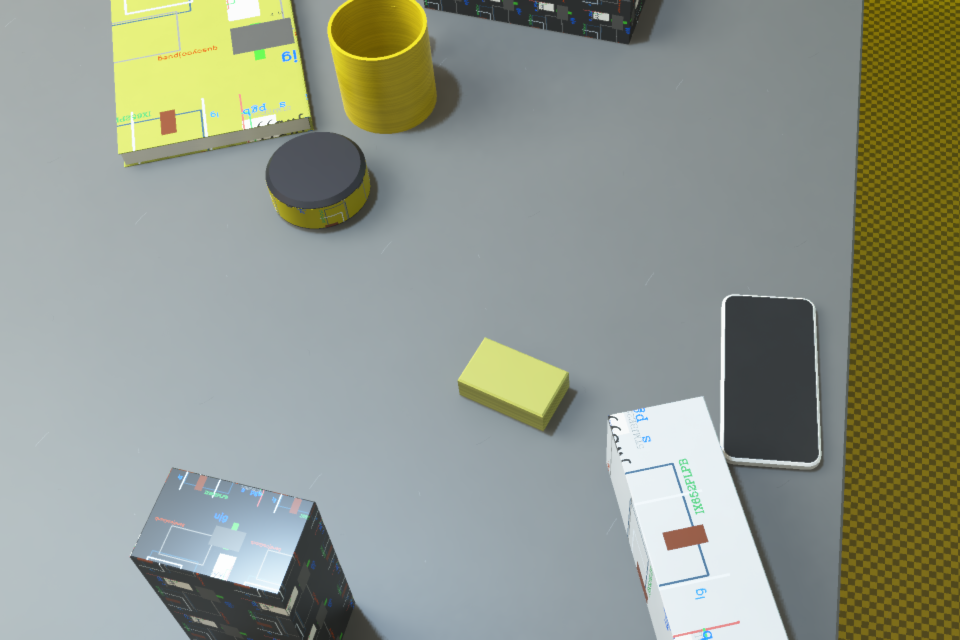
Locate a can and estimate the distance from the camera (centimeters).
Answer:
(318, 180), 102.6 centimeters

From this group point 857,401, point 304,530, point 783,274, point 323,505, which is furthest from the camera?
point 857,401

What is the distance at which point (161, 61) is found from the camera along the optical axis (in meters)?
1.144

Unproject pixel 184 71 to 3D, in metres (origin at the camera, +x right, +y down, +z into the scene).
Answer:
(-0.270, -0.227, 1.135)

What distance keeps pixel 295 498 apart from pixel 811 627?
355mm

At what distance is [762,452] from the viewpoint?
0.887m

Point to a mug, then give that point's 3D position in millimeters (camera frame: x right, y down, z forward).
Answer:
[388, 80], at (-77, -202, 1045)

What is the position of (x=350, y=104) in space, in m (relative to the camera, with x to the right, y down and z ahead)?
(-0.113, -0.189, 1.086)

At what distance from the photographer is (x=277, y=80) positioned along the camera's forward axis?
3.674 feet

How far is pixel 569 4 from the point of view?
112.4 cm

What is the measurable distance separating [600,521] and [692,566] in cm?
10.8

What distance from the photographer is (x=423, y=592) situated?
853 mm

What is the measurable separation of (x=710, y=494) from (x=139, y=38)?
0.701m

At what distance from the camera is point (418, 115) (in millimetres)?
1094

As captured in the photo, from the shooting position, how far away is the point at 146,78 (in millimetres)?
1133

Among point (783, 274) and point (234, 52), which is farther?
point (234, 52)

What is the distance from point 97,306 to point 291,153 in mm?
203

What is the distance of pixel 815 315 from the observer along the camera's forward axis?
37.46 inches

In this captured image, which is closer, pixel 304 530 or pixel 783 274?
pixel 304 530
